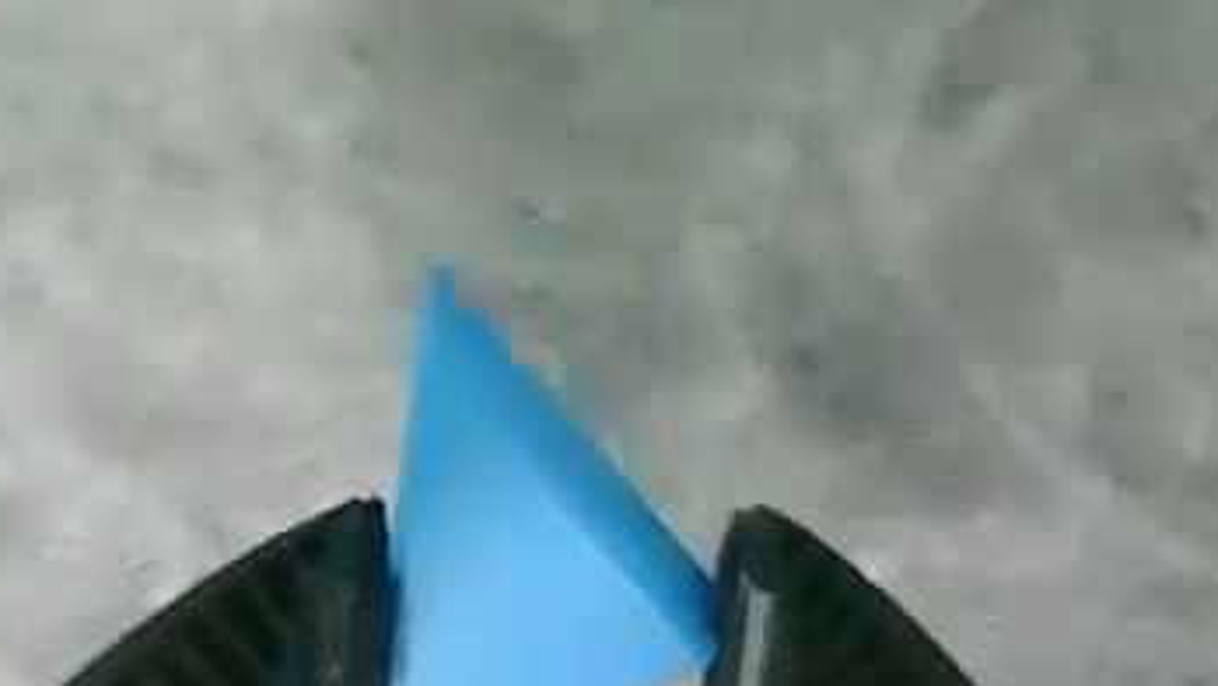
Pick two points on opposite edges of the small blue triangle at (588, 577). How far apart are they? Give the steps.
Physical span: about 2.4 cm
Edges: (391, 550), (710, 595)
Span in the image = sqrt((710 - 391)^2 + (595 - 550)^2) = 322 px
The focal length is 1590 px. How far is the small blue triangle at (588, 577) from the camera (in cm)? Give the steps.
Distance = focal length * physical span / span in the image = 1590 * 2.4 / 322 = 11.9 cm
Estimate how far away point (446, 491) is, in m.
0.116
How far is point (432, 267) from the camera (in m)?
0.127
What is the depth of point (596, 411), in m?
0.134
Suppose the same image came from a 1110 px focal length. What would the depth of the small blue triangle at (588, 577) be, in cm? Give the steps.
Distance = focal length * physical span / span in the image = 1110 * 2.4 / 322 = 8.3 cm
